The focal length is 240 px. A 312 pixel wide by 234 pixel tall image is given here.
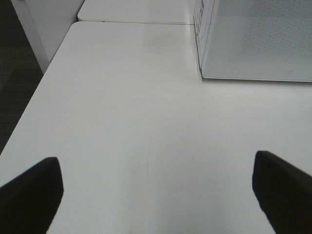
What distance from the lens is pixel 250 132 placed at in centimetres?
43.6

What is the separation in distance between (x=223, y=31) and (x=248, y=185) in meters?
0.26

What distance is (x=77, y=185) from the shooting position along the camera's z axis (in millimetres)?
368

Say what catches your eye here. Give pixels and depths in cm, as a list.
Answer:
- microwave (259, 44): 45.1 cm

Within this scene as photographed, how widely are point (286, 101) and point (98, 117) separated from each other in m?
0.37

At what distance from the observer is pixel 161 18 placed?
71.8cm

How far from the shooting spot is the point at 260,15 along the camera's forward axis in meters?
0.41

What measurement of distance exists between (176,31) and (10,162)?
502mm

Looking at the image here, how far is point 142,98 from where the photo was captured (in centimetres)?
49.4

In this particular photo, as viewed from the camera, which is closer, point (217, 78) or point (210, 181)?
point (210, 181)

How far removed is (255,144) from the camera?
418 millimetres

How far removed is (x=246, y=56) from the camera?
47.3 cm

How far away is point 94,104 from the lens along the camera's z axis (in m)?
0.48

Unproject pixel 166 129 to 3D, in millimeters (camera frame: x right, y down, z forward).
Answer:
(21, 42, 440)

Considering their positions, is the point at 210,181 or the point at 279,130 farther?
the point at 279,130

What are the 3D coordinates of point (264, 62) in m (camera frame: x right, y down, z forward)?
(0.218, -0.087, 0.482)

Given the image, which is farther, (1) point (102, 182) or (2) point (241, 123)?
(2) point (241, 123)

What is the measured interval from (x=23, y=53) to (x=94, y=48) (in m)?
1.42
